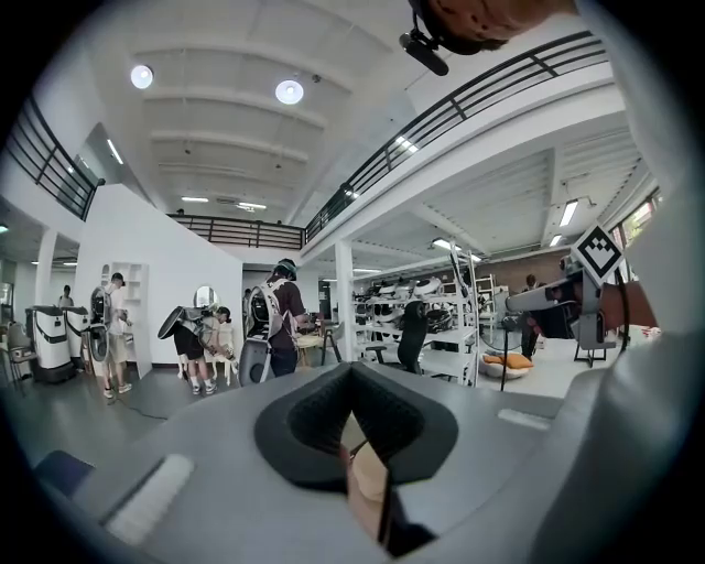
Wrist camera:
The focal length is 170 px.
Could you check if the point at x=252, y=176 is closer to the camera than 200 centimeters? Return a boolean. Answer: False
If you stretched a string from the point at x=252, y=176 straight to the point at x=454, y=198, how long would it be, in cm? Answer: 671.9 centimeters.
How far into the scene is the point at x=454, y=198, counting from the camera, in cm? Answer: 225.4 centimeters.
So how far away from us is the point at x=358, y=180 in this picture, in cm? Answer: 306.9 centimeters.
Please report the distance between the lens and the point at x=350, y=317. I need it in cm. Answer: 301.8 centimeters.
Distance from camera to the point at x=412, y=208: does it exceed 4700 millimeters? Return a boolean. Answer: False
